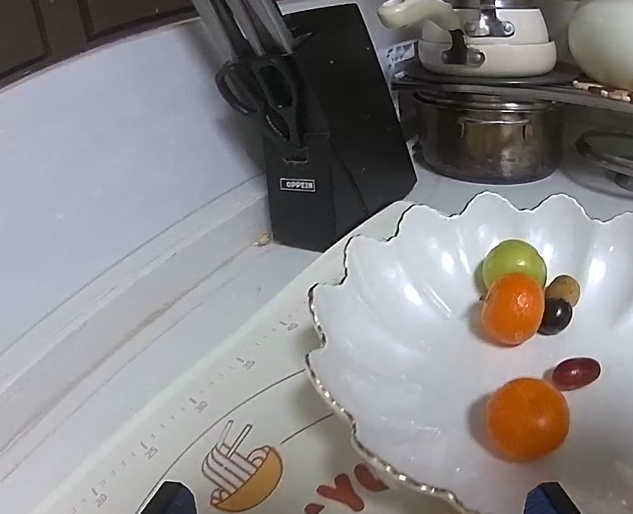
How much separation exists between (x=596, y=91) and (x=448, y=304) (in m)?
0.332

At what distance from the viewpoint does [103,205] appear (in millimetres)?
387

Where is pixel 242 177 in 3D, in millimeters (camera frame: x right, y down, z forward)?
(-81, -88, 506)

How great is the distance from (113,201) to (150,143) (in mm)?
63

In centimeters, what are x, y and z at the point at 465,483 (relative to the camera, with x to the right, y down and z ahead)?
(7.6, 11.4, 21.2)

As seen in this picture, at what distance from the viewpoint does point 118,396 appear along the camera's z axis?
345 millimetres

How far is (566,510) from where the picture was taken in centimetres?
8.0

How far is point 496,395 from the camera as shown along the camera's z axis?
227mm

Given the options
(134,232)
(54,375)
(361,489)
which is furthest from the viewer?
(134,232)

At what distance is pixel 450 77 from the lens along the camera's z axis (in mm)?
531

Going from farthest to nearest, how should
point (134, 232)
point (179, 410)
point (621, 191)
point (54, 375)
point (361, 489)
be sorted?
point (621, 191) > point (134, 232) > point (54, 375) > point (179, 410) > point (361, 489)

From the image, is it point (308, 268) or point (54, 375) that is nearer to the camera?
point (54, 375)

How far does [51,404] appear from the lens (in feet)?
1.148

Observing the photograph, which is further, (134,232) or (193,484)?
(134,232)

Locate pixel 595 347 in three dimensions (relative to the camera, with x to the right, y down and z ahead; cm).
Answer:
(19.3, 5.6, 28.2)

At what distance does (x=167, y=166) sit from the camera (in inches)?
17.01

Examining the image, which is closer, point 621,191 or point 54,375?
point 54,375

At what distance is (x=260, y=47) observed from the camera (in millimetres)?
372

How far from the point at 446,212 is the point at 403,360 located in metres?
0.257

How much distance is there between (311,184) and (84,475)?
1.031 ft

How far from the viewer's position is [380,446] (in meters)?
0.200

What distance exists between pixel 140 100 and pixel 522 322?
363 millimetres

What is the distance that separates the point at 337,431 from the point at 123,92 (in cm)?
33.2
